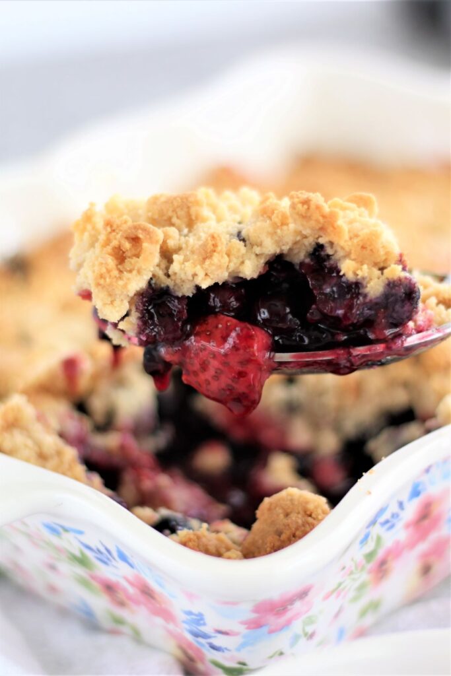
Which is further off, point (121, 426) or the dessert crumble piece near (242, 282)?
point (121, 426)
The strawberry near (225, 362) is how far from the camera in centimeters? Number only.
26.0
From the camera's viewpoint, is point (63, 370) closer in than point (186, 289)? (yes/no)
No.
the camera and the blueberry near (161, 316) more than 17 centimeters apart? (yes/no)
Yes.
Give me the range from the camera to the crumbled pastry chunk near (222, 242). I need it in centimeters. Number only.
26.2
